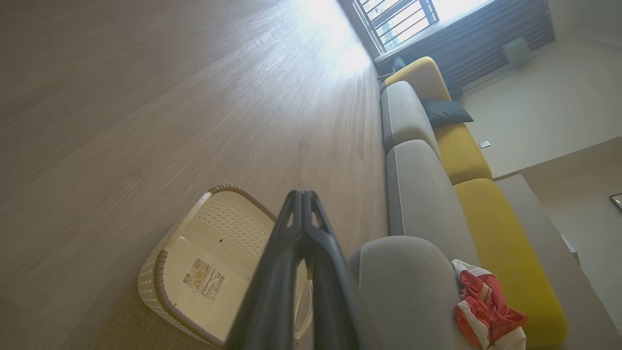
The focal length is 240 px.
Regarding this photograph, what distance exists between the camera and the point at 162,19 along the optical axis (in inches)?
26.08

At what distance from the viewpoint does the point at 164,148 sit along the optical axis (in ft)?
1.74

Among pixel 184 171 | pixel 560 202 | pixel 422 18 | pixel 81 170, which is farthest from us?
pixel 422 18

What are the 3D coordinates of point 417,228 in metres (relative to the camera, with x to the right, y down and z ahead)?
(0.564, 0.318, 1.220)

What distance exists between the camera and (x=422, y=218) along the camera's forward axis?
124.4 centimetres

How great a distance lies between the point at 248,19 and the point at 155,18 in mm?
503

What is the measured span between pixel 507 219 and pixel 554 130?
1340 mm

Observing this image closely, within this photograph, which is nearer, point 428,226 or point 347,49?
point 428,226

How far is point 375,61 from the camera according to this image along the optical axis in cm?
349.1

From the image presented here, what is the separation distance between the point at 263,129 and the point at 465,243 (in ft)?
3.89

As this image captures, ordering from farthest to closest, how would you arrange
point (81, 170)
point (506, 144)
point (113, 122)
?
point (506, 144), point (113, 122), point (81, 170)

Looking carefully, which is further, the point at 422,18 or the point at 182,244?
the point at 422,18

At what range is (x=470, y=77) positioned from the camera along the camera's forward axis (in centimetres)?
342.9

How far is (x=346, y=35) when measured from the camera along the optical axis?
261.5 cm

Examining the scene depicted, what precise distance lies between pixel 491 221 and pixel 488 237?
5.18 inches

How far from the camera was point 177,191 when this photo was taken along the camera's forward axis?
515 millimetres

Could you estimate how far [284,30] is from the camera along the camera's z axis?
1310mm

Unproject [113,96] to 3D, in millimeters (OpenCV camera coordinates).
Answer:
(-408, -150, 486)

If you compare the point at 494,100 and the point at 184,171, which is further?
the point at 494,100

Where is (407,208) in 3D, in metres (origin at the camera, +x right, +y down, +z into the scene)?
(0.568, 0.235, 1.354)

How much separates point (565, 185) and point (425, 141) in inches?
60.17

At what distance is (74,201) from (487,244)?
75.04 inches

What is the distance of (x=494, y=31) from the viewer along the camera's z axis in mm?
3077
